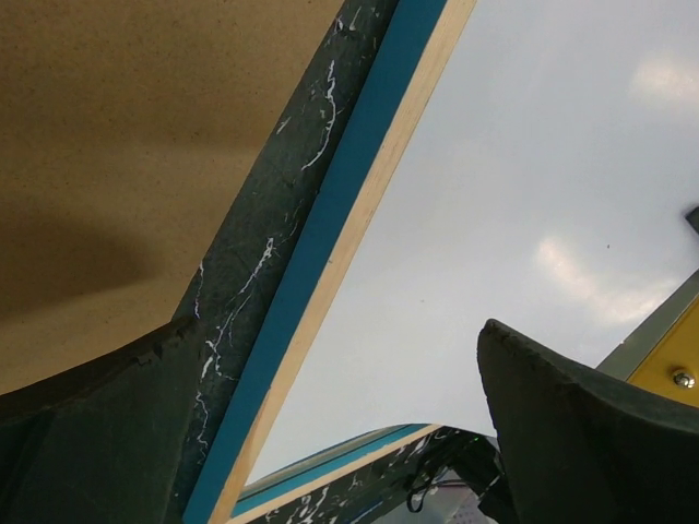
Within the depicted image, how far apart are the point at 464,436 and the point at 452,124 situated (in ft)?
1.618

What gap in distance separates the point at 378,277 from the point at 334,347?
4.7cm

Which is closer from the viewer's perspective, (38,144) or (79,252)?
(38,144)

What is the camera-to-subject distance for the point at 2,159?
0.111m

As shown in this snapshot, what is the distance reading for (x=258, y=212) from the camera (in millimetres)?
176

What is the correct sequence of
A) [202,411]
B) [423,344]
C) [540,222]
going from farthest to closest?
[423,344]
[540,222]
[202,411]

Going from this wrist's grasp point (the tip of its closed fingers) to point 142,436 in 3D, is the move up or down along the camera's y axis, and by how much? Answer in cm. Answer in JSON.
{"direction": "down", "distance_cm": 1.9}

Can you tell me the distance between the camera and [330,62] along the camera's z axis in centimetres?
15.8

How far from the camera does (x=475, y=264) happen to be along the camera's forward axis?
301mm

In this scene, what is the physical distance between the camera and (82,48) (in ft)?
0.357

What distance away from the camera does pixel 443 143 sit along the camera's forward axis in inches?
8.48

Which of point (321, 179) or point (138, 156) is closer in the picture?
point (138, 156)

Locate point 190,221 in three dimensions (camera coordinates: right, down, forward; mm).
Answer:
(-52, -13, 155)

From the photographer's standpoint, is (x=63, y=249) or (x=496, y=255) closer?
(x=63, y=249)

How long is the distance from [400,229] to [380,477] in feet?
1.163

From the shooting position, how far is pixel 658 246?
0.363 m

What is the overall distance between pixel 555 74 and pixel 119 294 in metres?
0.218

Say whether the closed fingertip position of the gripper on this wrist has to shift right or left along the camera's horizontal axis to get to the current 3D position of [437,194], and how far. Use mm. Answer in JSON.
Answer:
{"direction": "right", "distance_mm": 47}

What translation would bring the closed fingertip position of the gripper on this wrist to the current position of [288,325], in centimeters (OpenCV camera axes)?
(-2.3, 0.9, 5.7)

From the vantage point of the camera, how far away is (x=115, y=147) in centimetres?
12.6

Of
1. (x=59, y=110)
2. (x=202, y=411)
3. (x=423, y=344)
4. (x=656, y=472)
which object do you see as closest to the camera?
(x=656, y=472)

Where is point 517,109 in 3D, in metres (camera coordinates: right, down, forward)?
(0.083, -0.075, 0.232)

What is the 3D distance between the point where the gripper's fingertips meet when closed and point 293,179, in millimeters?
61

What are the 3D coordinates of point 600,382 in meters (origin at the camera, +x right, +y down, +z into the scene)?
(0.049, 0.024, 0.092)

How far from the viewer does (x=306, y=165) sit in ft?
0.583

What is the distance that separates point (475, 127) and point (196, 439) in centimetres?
20.5

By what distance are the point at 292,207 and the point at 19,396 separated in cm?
11.9
